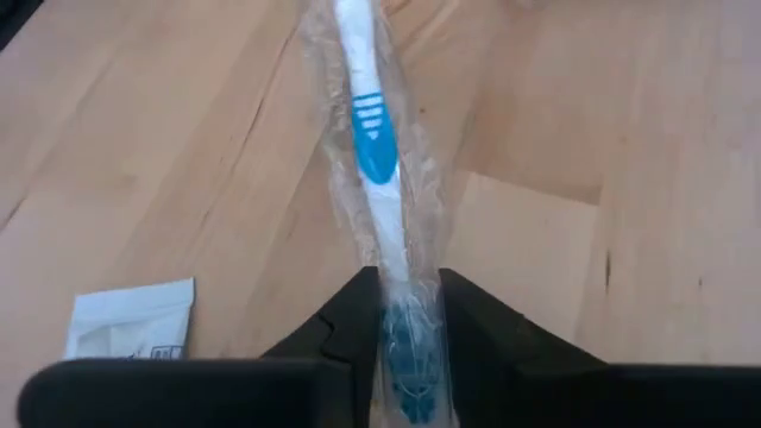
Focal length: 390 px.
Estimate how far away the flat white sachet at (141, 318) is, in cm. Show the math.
Actual size ≈ 3.4 cm
Endpoints: (70, 318), (189, 318)
Apparent size = 189 - 70 = 119 px
Distance = focal length * actual size / apparent size = 390 * 3.4 / 119 = 11.1 cm
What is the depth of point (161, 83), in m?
0.138
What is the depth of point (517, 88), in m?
0.125
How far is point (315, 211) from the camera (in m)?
0.117
